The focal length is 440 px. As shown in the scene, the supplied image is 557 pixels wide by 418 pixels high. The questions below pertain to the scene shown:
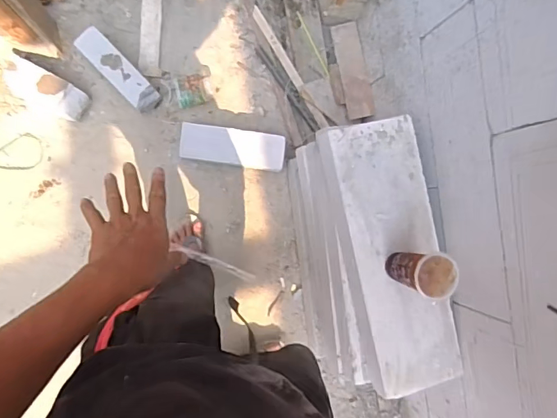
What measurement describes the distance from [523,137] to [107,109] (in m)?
1.084

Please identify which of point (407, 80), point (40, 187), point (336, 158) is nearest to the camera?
point (336, 158)

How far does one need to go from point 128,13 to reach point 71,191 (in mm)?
555

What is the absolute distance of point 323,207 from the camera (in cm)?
107.5

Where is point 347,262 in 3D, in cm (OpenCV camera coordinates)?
(15.6, 11.9, 98.3)

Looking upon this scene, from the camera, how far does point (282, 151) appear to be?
127.9cm

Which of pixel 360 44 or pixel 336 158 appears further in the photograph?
pixel 360 44

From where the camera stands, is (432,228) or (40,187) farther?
(40,187)

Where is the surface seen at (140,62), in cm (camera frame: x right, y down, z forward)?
(-41.3, -44.1, 131.7)

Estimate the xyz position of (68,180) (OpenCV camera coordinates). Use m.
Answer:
(-0.608, -0.084, 1.270)

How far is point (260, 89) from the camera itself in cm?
136.0

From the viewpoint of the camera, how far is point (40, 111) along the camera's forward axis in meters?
1.254

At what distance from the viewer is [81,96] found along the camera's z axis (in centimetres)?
123.7

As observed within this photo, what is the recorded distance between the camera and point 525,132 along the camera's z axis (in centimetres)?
72.7

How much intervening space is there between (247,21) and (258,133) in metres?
0.384

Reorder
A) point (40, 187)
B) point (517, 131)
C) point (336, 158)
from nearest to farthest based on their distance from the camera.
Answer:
point (517, 131) < point (336, 158) < point (40, 187)

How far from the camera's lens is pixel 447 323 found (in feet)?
3.247

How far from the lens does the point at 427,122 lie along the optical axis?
1.020 metres

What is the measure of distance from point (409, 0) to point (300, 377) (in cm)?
86.9

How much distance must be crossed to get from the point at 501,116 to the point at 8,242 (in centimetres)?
129.0

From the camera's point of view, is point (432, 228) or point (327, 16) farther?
point (327, 16)

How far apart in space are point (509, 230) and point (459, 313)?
279 millimetres

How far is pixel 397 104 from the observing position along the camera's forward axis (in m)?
1.183
